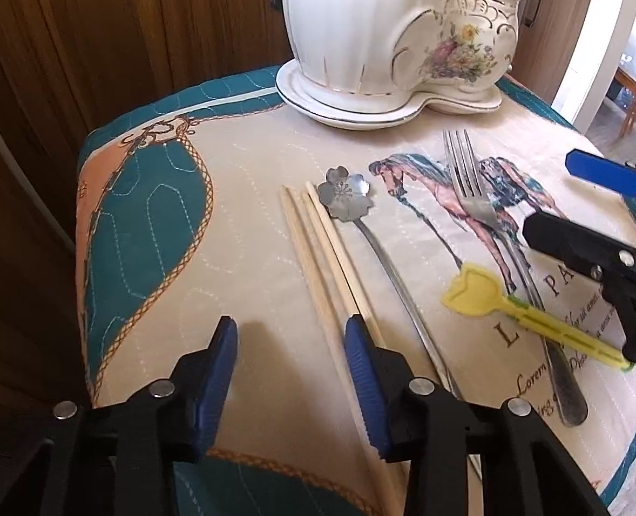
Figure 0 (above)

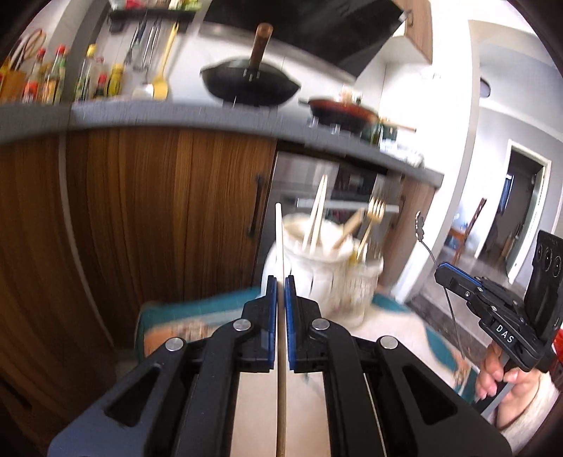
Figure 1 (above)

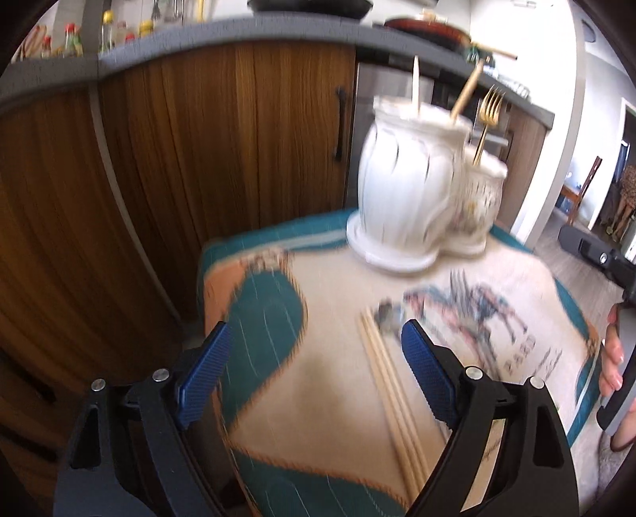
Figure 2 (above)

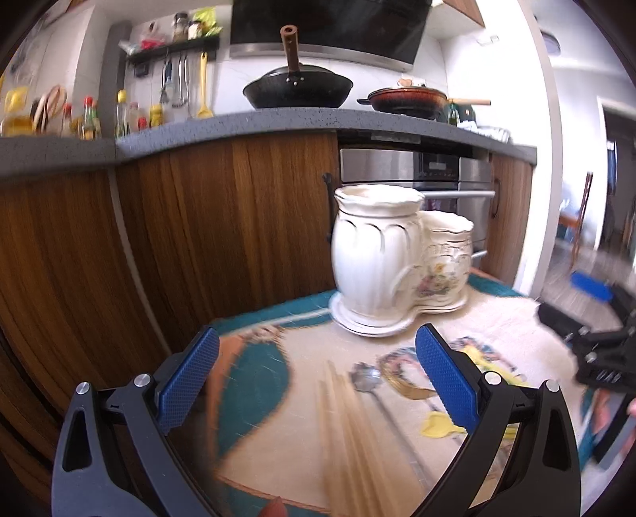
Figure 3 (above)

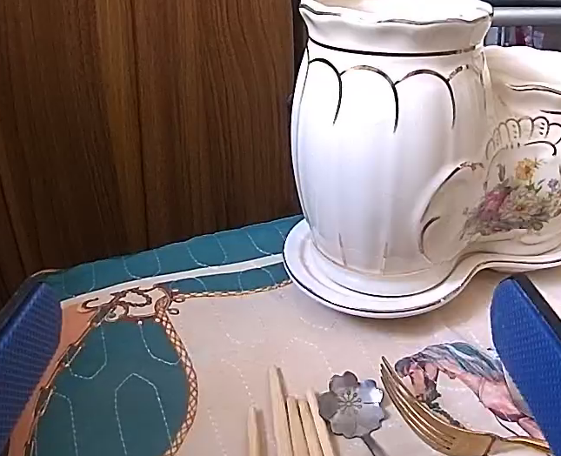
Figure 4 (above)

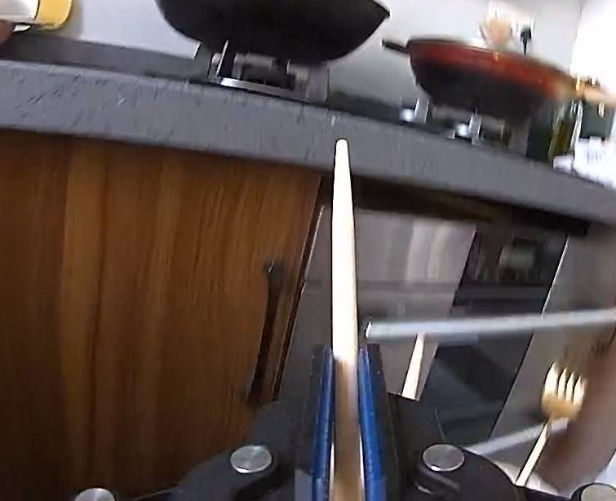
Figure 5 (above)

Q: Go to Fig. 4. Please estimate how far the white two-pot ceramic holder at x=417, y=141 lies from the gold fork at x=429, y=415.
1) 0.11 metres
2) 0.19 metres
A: 1
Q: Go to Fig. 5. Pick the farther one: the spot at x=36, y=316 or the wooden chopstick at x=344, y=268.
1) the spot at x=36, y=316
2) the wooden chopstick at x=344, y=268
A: 1
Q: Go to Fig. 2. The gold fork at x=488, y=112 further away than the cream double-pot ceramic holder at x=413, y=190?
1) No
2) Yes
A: 2
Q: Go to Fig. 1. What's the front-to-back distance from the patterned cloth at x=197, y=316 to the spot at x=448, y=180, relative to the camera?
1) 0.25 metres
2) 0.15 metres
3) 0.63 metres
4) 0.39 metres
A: 3
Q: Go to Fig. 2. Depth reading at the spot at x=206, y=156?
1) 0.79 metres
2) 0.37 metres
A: 2
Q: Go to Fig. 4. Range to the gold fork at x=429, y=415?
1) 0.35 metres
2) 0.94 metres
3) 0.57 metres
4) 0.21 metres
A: 4
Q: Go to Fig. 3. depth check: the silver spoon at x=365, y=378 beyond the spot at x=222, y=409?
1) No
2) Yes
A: 2
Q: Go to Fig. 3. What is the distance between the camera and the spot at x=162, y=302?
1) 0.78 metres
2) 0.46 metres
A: 2
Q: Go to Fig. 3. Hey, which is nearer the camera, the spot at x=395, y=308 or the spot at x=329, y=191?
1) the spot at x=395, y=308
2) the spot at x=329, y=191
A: 1
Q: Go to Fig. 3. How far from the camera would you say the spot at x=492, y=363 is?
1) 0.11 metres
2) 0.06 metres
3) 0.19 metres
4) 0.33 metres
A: 3
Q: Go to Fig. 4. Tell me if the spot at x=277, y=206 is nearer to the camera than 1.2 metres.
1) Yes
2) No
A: 1
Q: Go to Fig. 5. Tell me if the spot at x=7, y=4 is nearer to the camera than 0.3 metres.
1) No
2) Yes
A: 1
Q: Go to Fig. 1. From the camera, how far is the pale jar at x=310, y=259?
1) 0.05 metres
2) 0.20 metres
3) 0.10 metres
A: 2
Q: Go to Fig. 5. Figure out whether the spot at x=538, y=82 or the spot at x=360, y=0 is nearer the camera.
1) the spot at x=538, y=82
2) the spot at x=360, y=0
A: 2
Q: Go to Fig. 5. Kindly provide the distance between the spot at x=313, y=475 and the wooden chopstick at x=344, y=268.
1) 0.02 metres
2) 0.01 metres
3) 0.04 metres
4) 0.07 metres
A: 4
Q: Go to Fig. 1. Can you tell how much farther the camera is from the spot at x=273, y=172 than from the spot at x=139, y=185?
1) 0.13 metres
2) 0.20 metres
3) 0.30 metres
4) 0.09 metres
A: 1
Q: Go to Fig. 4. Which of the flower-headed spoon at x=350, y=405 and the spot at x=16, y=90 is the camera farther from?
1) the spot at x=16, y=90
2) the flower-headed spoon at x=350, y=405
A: 1
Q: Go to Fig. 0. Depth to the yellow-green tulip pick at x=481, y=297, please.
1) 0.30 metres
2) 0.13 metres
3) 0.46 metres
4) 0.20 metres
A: 2
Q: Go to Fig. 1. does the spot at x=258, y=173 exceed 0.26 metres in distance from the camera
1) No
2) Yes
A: 2
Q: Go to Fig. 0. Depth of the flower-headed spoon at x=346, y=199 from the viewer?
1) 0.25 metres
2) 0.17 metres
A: 2
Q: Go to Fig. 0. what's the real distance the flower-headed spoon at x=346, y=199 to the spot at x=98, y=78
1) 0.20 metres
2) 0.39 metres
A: 2
